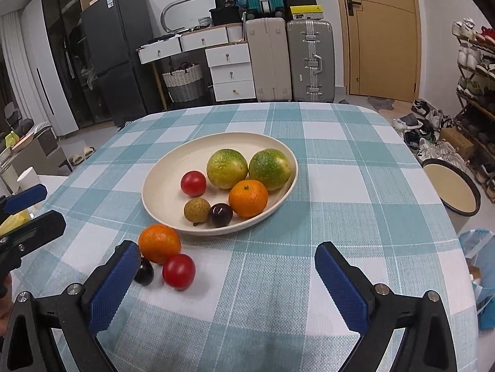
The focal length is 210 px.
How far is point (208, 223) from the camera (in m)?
0.233
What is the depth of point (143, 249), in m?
0.185
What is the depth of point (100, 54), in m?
1.673
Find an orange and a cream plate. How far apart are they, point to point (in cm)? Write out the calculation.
Orange: pixel (248, 197), depth ≈ 21.6 cm
Cream plate: pixel (162, 184), depth ≈ 29.8 cm
Gap across the image ≈ 11.6 cm
Depth gap = 29.8 - 21.6 = 8.2 cm
Total distance = √(gap across the image² + depth gap²) = √(11.6² + 8.2²) = 14.2 cm
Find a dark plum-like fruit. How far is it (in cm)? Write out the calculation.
Location: (220, 215)
Edges: (209, 215), (232, 215)
Apparent size = 232 - 209 = 23 px
Real size ≈ 2.5 cm
Distance = focal length × real size / apparent size = 210 × 2.5 / 23 = 22.8 cm
